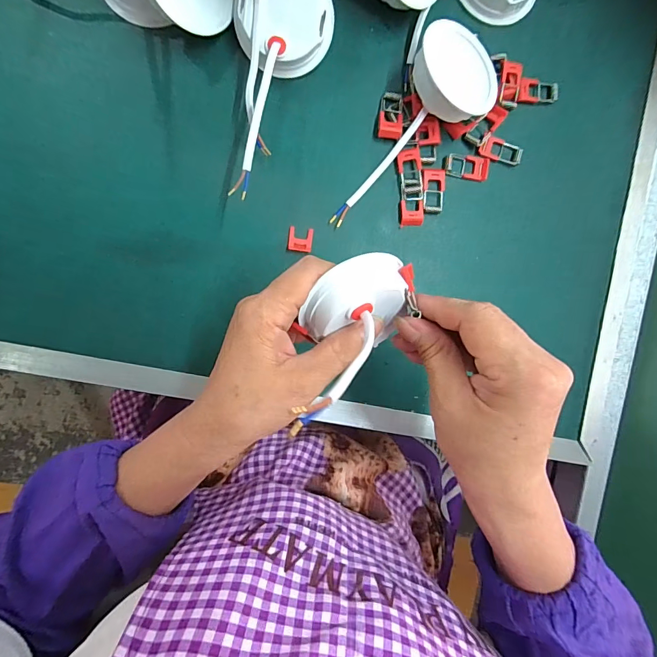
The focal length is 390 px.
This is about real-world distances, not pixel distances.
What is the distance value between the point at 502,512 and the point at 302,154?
28.1 centimetres

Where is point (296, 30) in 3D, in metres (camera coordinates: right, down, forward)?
(-0.023, -0.211, 0.276)

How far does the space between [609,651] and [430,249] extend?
28.7 centimetres

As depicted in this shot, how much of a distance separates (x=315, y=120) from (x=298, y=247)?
0.337ft

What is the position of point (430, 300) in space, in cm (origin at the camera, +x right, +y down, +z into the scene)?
(5.7, -1.6, 21.9)

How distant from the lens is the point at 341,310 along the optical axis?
214 millimetres

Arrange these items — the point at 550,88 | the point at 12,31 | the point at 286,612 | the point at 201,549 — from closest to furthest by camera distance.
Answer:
the point at 286,612 → the point at 201,549 → the point at 12,31 → the point at 550,88

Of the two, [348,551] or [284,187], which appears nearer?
[348,551]

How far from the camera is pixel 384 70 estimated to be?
1.033ft

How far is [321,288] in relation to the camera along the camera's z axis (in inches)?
8.69

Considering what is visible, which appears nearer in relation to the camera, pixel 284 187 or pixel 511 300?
pixel 284 187

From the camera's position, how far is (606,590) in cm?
23.1

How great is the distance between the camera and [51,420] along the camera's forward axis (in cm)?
103.6

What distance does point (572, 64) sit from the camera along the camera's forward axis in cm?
33.4

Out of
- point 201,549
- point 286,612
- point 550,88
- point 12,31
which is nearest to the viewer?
point 286,612

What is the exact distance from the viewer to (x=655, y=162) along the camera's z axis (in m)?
0.351

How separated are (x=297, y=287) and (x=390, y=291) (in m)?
0.052

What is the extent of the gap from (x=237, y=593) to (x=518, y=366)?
0.578ft

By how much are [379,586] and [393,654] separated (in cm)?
3.7

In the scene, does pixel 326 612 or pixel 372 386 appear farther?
pixel 372 386

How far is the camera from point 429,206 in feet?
1.056

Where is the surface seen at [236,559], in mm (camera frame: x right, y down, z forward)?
(-50, 126, 212)

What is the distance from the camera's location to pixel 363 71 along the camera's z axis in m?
0.314
